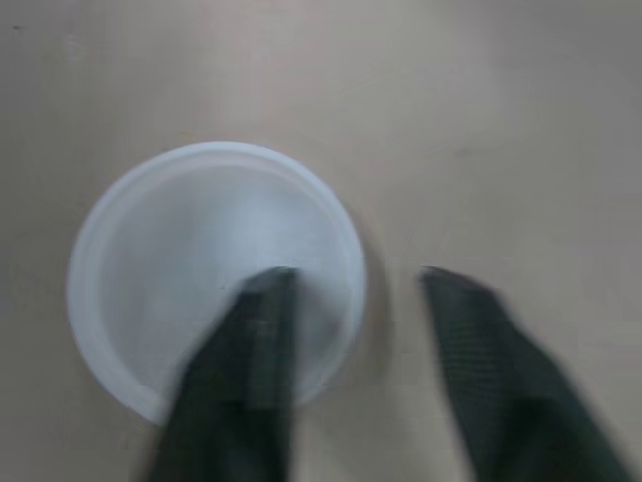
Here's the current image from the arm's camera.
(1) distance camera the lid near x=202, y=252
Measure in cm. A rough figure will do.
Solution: 10
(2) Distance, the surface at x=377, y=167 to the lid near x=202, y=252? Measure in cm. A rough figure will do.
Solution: 5
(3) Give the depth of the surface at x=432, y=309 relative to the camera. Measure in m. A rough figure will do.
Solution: 0.09
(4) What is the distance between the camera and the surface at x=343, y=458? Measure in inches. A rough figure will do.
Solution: 3
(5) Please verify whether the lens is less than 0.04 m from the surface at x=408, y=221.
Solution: No.
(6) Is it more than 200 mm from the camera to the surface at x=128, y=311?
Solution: No.
